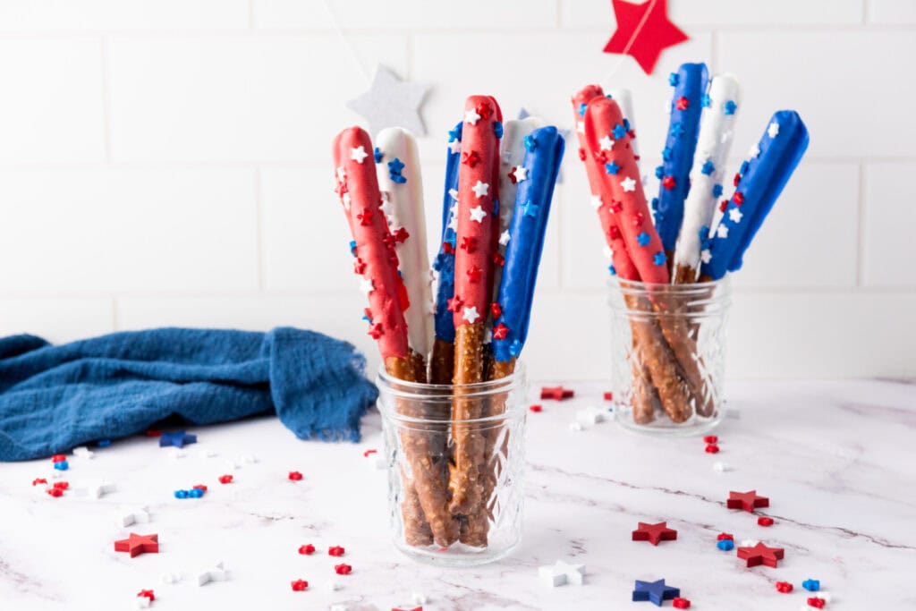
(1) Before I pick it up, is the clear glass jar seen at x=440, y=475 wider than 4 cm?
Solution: yep
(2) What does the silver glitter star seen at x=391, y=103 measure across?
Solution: It measures about 4.4 cm.
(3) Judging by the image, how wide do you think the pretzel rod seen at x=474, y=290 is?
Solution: Maybe 1.5 cm.
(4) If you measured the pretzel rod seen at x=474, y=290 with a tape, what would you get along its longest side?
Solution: 19.1 cm.
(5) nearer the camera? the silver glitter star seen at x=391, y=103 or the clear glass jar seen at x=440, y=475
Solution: That's the clear glass jar.
